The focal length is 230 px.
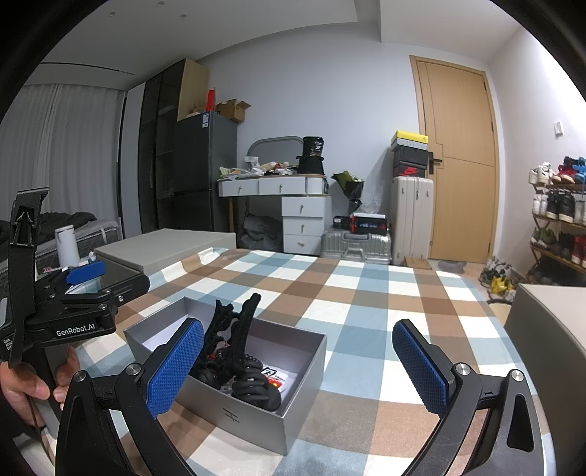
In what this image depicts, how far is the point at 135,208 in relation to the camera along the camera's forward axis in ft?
7.685

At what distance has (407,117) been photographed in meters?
1.656

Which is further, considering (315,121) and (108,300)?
(315,121)

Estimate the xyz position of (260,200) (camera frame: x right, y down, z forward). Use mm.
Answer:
(-402, -550, 2250)

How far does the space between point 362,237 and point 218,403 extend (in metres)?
1.384

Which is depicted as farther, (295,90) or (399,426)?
(295,90)

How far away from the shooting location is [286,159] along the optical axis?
2.036 meters

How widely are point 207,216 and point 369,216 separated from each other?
1426 millimetres

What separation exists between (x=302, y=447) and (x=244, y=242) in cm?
197.9

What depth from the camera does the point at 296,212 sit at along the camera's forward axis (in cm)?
175.9

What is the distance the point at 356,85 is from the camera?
5.542 ft

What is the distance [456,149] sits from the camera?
1.592 metres

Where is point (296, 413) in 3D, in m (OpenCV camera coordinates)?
(-0.002, 0.112, 0.131)

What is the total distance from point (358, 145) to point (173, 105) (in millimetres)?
2054

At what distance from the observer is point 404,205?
4.777ft

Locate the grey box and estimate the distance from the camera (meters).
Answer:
[256,413], 0.111 meters

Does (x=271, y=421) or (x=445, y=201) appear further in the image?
(x=445, y=201)

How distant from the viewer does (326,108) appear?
1.844 meters
